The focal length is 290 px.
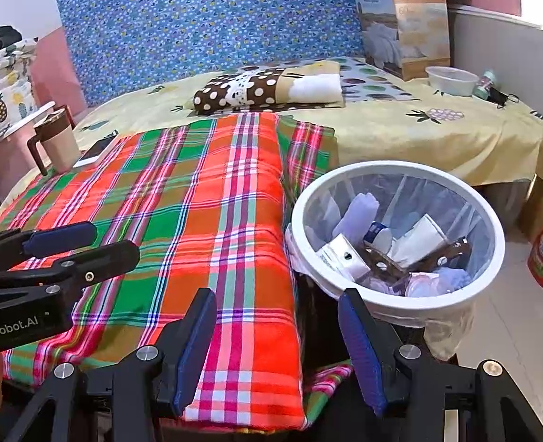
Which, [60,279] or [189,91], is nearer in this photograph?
[60,279]

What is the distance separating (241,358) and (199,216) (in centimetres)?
18.7

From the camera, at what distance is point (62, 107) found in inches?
49.49

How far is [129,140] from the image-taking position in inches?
22.67

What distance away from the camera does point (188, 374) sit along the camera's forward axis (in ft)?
0.246

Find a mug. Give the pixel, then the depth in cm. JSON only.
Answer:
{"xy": [57, 140], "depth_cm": 49.5}

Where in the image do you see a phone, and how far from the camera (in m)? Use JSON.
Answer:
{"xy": [93, 154], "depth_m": 0.553}

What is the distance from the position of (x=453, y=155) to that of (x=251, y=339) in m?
0.712

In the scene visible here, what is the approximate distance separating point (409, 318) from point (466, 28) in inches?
53.42

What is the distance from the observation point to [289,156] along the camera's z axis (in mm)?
588

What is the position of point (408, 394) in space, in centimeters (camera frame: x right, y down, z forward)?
(3.5, 4.5, 6.1)

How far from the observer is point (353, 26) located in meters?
1.272

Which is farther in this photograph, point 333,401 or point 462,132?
point 462,132

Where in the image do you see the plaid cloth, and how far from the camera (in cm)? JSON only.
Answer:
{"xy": [196, 231], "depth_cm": 32.0}

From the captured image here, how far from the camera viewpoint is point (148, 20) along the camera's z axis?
1.184 metres

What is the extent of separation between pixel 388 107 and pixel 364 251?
61.5 centimetres

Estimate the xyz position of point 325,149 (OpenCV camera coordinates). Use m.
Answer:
(0.119, -0.156, 0.627)

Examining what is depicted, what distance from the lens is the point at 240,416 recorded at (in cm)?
15.8

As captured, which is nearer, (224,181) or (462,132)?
(224,181)

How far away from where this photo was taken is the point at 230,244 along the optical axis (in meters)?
0.291

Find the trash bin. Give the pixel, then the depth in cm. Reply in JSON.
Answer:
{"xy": [396, 173], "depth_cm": 37.8}
